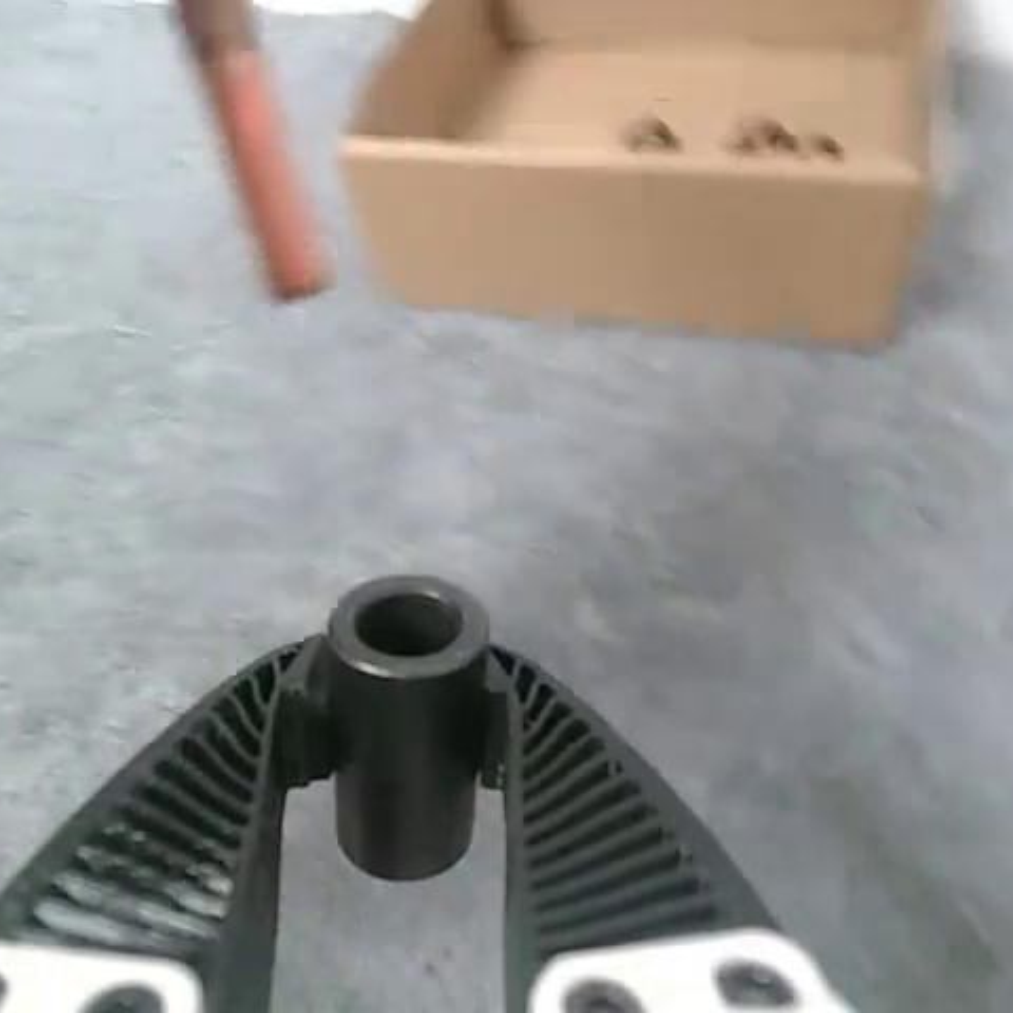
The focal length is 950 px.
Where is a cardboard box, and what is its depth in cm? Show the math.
Pixel: (503, 199)
Opposite edges: (345, 171), (929, 171)
Apparent size = 929 - 345 = 584 px
Real size ≈ 18.2 cm
Distance = focal length · real size / apparent size = 950 · 18.2 / 584 = 29.6 cm
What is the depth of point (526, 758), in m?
0.109
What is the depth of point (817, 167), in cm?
27.6
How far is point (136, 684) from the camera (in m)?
0.291
